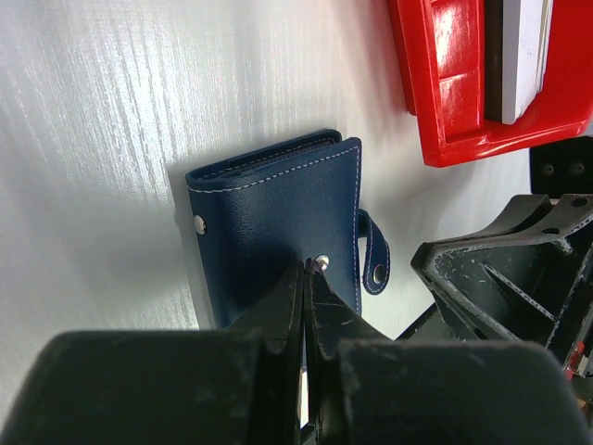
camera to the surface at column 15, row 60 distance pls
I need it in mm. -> 79 millimetres
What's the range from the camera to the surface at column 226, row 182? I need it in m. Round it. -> 0.11 metres
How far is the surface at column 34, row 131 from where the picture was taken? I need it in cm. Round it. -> 9 centimetres
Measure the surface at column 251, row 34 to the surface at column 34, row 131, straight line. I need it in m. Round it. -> 0.07 metres
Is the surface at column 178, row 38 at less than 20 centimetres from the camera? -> Yes
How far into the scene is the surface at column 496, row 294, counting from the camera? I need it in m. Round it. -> 0.18 metres
